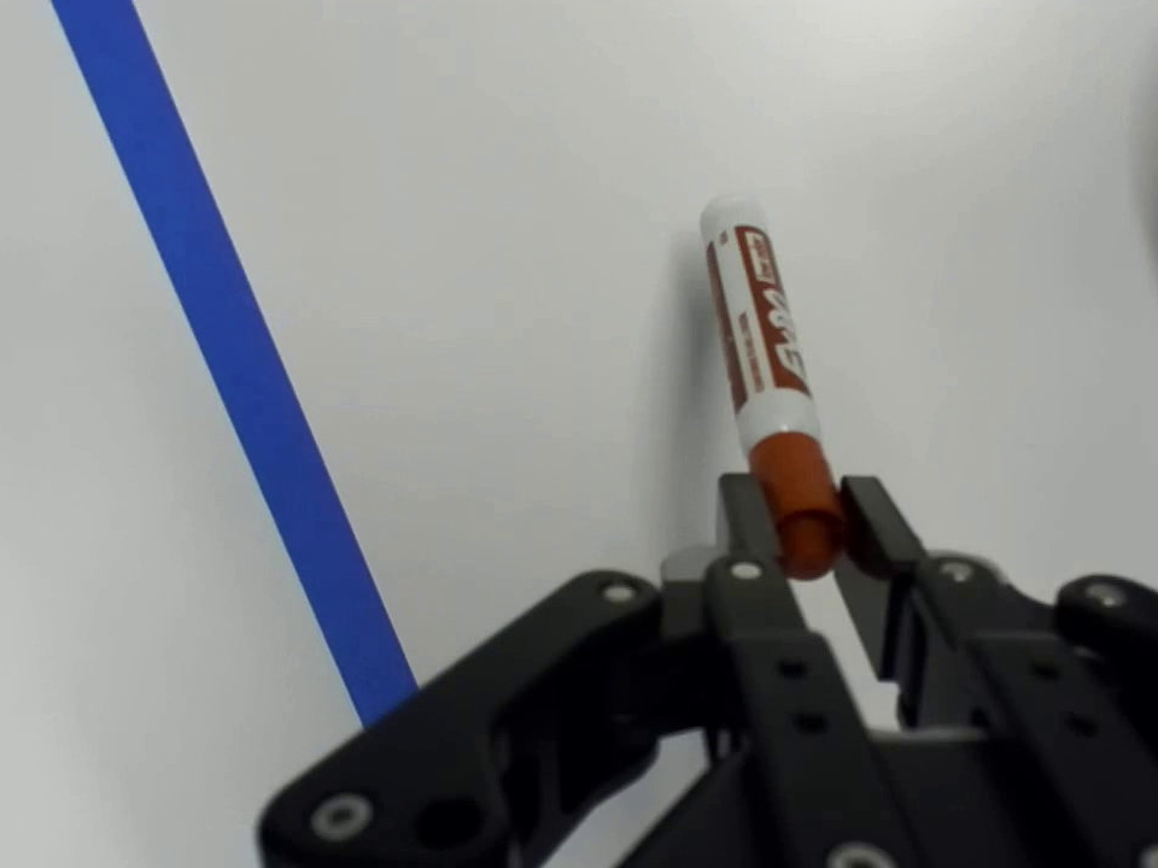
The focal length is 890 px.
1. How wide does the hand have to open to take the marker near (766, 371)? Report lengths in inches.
Approximately 0.6 inches.
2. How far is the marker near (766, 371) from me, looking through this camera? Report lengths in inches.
About 7.6 inches from the camera.
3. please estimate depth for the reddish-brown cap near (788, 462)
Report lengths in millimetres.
Its depth is about 172 millimetres.
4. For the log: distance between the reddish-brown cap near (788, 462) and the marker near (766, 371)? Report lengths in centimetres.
Best guess: 2.8 centimetres.
